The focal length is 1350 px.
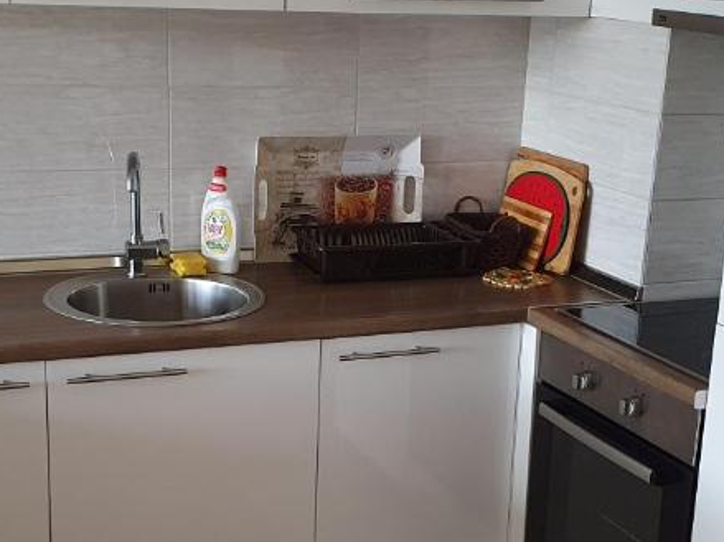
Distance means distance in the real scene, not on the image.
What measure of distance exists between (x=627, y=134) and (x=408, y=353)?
2.23ft

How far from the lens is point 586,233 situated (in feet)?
10.1

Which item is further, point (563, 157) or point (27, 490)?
point (563, 157)

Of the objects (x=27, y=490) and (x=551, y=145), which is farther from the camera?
(x=551, y=145)

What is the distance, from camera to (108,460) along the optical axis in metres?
2.55

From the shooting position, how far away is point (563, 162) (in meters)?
3.14

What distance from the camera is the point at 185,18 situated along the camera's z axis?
2939 mm

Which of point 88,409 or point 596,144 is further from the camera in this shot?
point 596,144

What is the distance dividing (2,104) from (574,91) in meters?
1.27

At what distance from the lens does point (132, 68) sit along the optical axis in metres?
2.92

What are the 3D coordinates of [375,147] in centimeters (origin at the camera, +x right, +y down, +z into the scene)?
(3, -29, 317)

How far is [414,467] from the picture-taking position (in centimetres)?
283

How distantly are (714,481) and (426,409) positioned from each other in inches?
27.5

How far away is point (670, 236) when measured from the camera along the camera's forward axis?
2892mm

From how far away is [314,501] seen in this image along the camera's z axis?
2758 mm

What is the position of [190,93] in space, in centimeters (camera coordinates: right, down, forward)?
(-38, -39, 298)

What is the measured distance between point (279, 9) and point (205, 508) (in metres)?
1.00

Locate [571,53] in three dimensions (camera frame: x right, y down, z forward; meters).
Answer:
(0.48, -0.50, 3.11)

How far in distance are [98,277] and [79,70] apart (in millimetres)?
444

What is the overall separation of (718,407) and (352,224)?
1102 mm

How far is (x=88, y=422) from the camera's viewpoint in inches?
99.1
